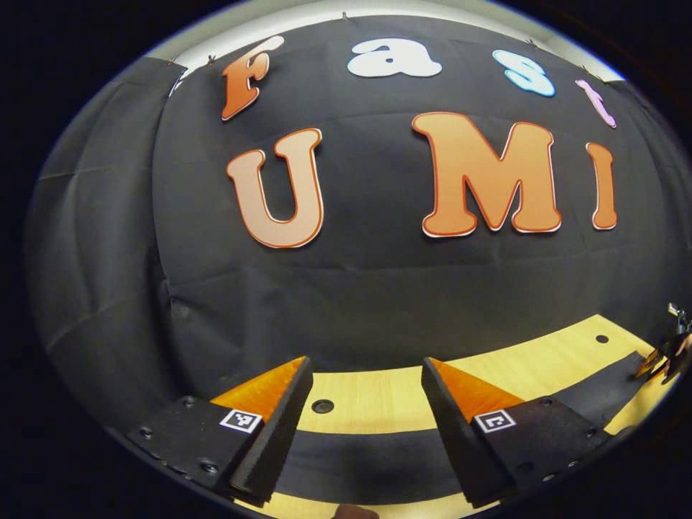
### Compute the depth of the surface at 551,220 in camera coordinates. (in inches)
Approx. 14.7 in

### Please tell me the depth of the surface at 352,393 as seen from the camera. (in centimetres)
Approx. 47.2 cm

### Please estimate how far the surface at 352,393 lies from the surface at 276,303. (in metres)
Approx. 0.319 m

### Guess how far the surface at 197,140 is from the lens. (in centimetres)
Approx. 49.0 cm

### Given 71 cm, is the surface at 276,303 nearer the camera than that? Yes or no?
Yes

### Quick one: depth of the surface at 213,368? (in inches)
Approx. 22.9 in

